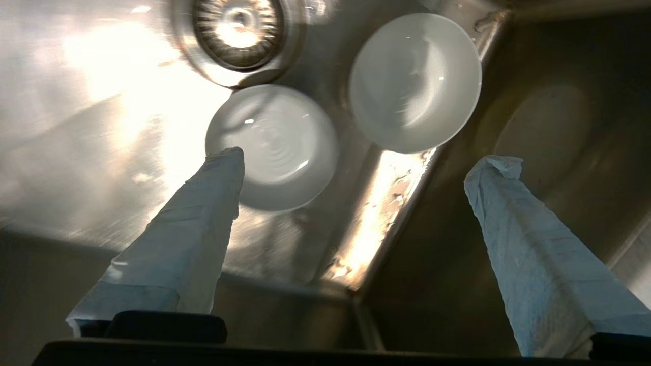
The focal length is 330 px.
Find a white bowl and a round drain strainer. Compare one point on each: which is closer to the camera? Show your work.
White bowl: at (414, 88), depth ≈ 33.7 cm
Round drain strainer: at (238, 24), depth ≈ 29.6 cm
Depths: 29.6 < 33.7
Answer: round drain strainer
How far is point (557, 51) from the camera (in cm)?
25.8
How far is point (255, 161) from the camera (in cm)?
33.9
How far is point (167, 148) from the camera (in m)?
0.326
